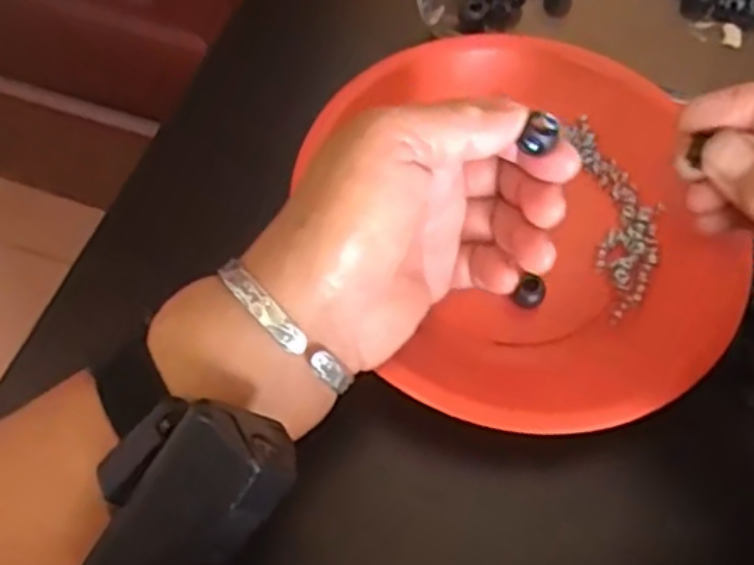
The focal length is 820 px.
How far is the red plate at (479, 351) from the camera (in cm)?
36.7
